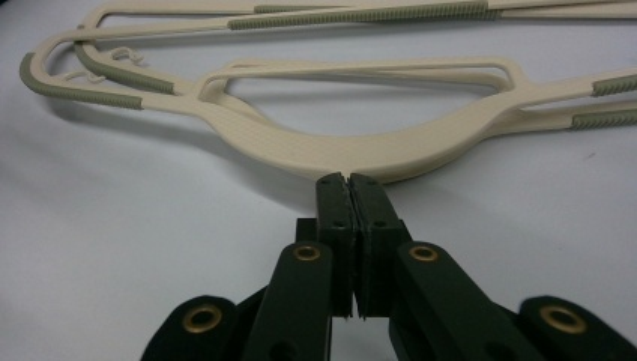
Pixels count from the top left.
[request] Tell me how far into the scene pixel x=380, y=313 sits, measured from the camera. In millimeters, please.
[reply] 75 millimeters.
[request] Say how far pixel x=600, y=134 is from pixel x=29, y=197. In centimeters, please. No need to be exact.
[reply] 28 centimeters.
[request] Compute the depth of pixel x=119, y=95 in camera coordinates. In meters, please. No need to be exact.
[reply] 0.17 meters.
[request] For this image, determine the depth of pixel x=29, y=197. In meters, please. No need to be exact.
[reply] 0.17 meters.
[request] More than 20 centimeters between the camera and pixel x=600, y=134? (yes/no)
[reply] No.
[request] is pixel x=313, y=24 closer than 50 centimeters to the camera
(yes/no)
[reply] Yes.
